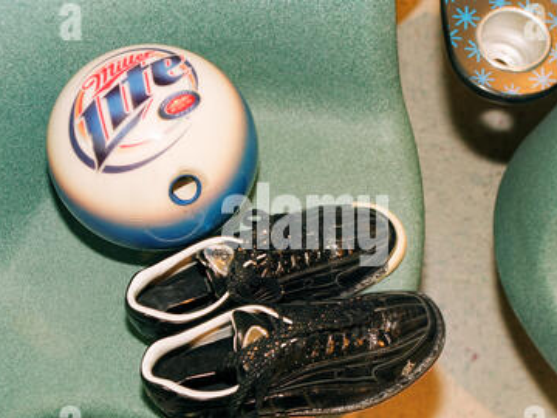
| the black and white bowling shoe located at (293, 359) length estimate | 31 cm |
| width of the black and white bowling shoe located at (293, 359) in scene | 12 cm |
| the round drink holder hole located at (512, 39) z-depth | 111 cm |
